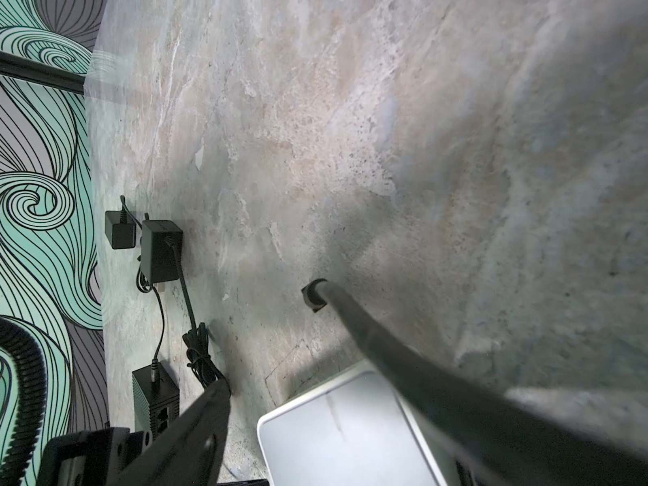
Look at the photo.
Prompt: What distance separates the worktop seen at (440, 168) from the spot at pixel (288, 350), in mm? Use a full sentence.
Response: Taking depth into account, the worktop seen at (440, 168) and the spot at pixel (288, 350) are 125 mm apart.

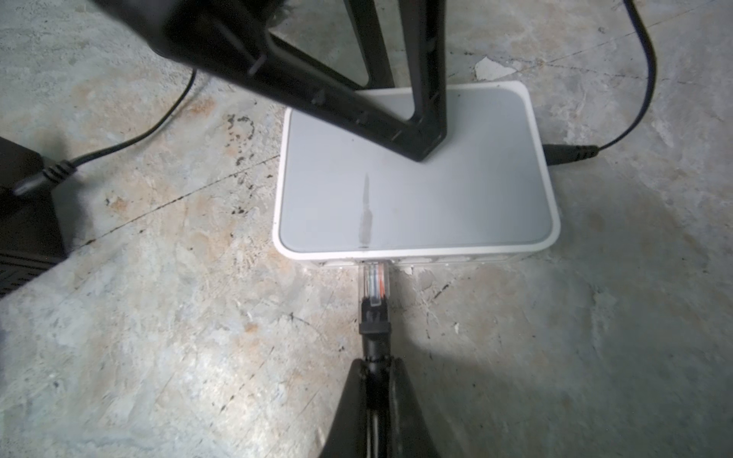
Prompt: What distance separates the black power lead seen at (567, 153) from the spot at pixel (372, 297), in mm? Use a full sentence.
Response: Taking depth into account, the black power lead seen at (567, 153) and the spot at pixel (372, 297) are 103 mm apart.

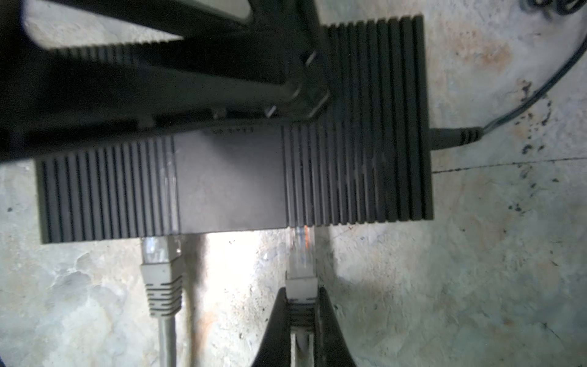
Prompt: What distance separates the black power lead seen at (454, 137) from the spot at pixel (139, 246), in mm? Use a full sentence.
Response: Taking depth into account, the black power lead seen at (454, 137) and the spot at pixel (139, 246) are 151 mm apart.

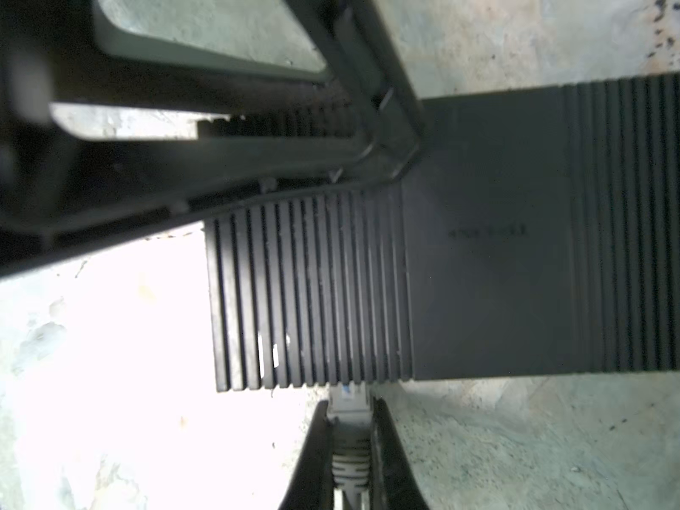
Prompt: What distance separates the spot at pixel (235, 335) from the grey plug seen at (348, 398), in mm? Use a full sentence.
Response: Taking depth into account, the spot at pixel (235, 335) and the grey plug seen at (348, 398) are 36 mm apart.

